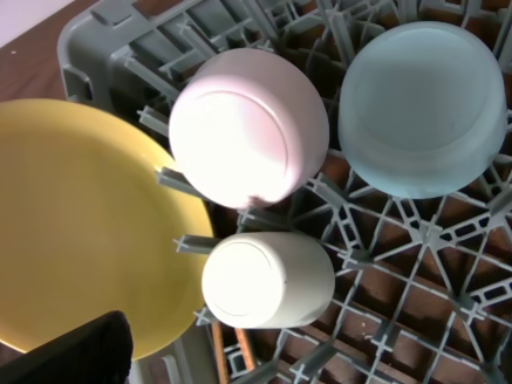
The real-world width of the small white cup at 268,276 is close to 0.057 m.
